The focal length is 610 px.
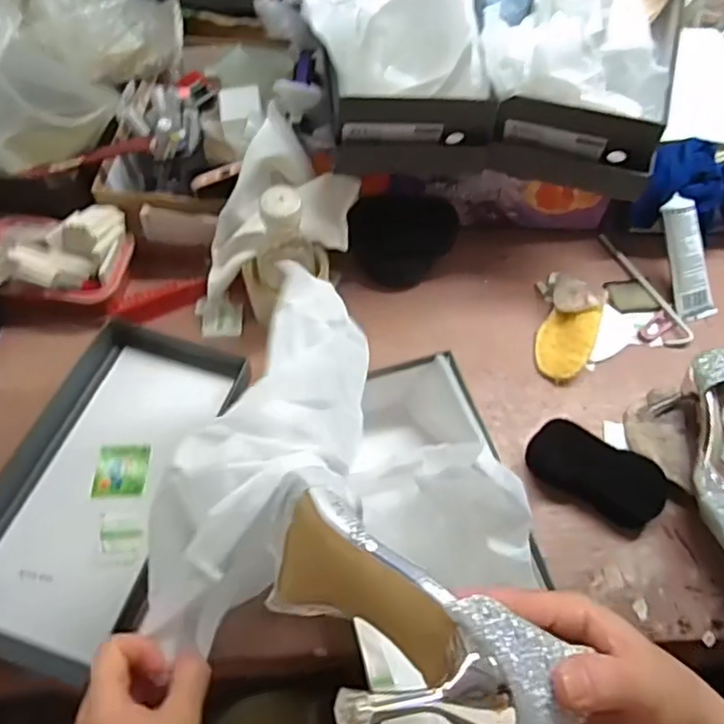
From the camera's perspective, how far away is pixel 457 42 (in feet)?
1.556

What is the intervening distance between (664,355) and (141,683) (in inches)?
23.04

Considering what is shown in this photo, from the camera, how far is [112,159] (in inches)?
27.14

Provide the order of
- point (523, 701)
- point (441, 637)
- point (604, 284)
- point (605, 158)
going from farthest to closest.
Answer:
point (604, 284), point (605, 158), point (441, 637), point (523, 701)

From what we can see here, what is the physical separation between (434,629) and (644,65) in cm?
51.0

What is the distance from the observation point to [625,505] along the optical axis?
60.7cm

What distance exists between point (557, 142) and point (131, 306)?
0.498m

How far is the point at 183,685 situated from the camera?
1.379 ft

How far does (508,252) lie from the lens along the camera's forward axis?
76.6cm

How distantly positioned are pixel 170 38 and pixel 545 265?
565mm

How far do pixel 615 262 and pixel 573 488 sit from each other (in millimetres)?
303

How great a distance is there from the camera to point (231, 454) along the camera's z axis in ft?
1.421

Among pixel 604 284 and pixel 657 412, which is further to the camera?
pixel 604 284

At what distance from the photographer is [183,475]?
439mm

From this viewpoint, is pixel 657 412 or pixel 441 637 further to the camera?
pixel 657 412

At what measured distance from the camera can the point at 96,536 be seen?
0.602m

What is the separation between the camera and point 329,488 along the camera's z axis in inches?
14.96

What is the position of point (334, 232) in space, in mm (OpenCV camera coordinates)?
(-29, -142, 656)

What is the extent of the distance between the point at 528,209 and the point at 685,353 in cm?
24.4

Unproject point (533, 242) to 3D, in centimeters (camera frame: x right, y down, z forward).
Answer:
(22.3, -15.6, 77.3)

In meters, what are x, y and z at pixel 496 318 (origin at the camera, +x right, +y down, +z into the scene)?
(0.157, -0.053, 0.708)

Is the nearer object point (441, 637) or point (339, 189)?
point (441, 637)

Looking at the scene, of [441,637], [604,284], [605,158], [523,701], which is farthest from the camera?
[604,284]
